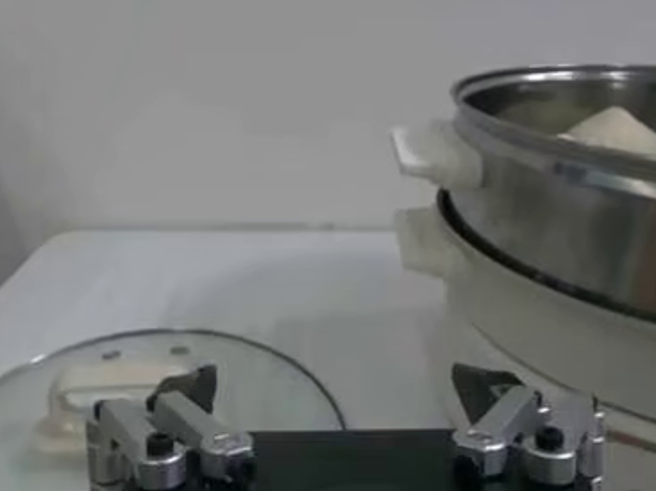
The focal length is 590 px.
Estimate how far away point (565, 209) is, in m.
0.271
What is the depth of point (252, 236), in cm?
68.2
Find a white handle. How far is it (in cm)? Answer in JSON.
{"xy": [437, 158], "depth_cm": 32.8}
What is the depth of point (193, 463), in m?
0.162
